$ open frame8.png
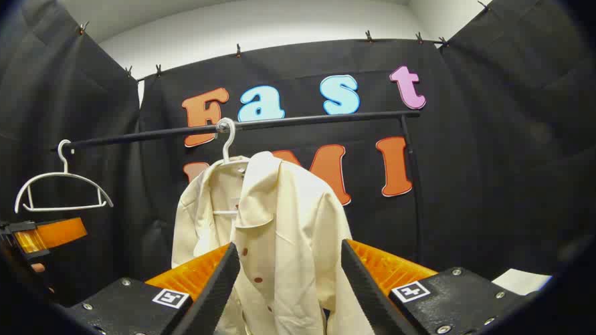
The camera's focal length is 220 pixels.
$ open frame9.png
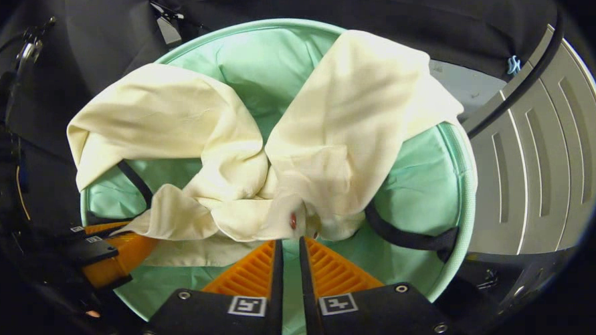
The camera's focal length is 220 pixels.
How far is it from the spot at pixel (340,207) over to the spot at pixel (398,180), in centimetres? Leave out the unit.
5.2

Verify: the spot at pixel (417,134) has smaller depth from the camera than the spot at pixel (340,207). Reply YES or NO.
YES

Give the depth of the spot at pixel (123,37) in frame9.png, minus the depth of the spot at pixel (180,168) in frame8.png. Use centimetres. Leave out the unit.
-69.0

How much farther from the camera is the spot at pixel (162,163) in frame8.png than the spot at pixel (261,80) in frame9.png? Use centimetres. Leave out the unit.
84.0

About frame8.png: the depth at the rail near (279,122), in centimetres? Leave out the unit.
44.0

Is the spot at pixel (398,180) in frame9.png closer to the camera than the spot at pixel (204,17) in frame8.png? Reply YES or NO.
YES

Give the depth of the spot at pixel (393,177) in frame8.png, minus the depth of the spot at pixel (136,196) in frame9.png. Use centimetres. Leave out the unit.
80.5

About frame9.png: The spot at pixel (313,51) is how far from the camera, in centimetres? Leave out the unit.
18.1

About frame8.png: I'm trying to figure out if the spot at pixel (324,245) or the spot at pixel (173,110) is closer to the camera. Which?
spot at pixel (324,245)

